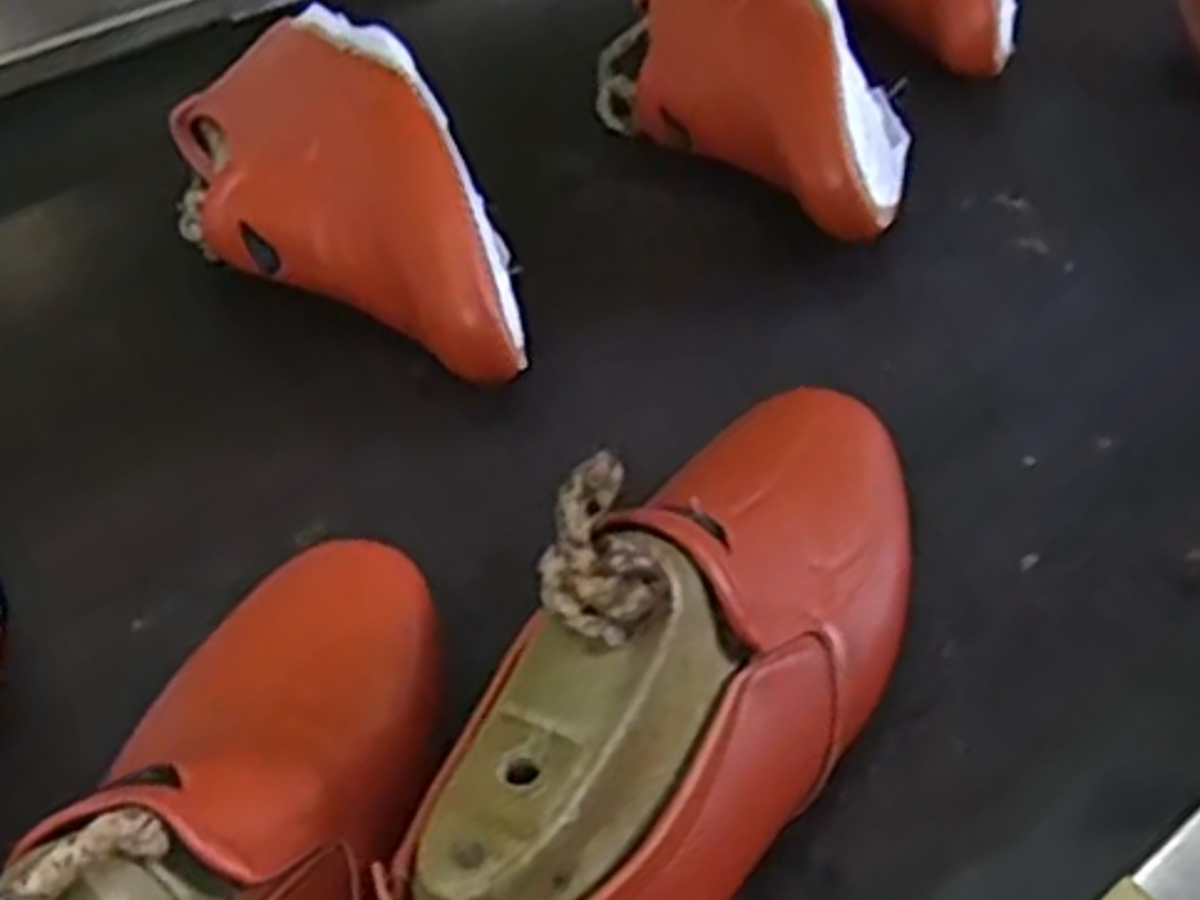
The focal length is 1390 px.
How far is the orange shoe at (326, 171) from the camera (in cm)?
59.3
